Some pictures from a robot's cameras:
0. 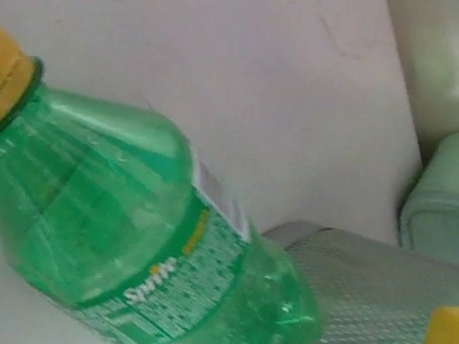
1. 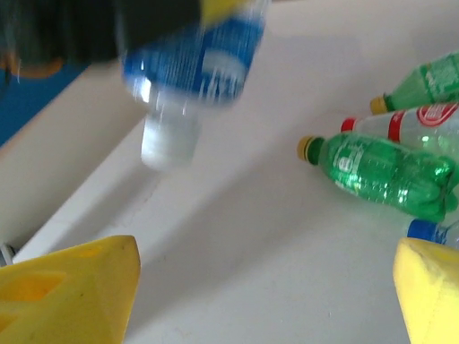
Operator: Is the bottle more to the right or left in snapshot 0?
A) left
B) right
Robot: A
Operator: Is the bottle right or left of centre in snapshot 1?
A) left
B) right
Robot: B
